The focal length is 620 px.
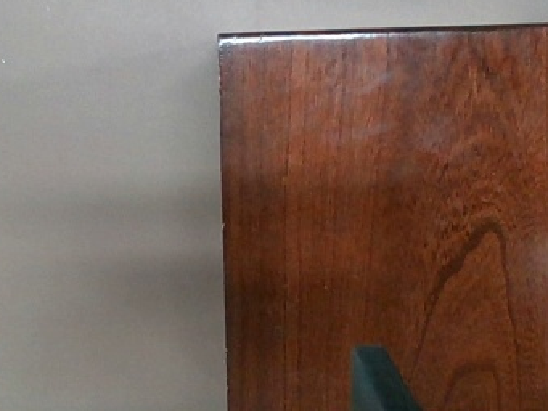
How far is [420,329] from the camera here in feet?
1.308

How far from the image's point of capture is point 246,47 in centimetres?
35.1

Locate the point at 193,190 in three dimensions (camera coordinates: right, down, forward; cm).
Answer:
(-7.6, -1.5, 58.2)

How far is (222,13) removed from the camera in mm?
547

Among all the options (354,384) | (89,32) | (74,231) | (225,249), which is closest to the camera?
(354,384)

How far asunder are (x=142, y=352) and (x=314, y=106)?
14.09 inches

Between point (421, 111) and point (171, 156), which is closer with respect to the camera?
point (421, 111)

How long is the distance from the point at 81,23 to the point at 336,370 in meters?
0.366

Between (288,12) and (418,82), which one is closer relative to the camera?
(418,82)

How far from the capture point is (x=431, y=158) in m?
0.373

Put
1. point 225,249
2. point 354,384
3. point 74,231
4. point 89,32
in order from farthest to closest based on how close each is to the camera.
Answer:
1. point 74,231
2. point 89,32
3. point 225,249
4. point 354,384

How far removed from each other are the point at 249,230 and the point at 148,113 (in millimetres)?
234

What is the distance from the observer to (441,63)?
1.184 feet

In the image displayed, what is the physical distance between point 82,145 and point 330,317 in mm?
299

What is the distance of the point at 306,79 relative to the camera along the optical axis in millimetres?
358

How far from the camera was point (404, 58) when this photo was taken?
0.359m

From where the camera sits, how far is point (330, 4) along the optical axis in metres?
0.553

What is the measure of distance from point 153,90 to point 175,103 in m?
0.024

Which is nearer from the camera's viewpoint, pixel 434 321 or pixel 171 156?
pixel 434 321

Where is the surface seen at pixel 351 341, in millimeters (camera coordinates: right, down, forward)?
(45, 82, 397)

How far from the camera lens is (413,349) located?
0.402 metres

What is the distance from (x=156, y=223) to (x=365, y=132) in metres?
0.280

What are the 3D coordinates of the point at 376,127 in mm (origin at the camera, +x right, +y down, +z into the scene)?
(58, -45, 367)
